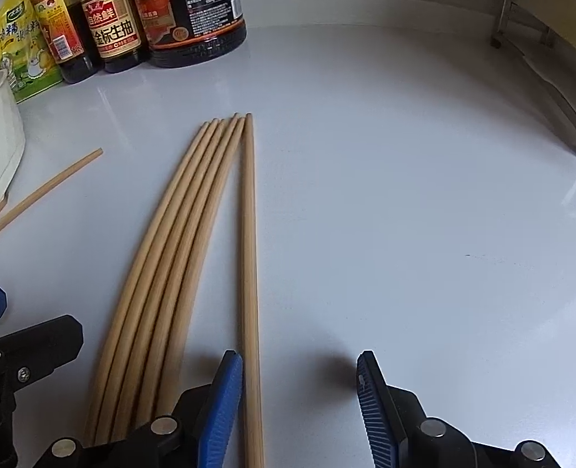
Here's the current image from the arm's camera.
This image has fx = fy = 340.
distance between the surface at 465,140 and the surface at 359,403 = 7.0 inches
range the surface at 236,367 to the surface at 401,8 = 15.5 inches
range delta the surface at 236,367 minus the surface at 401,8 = -8.0 inches
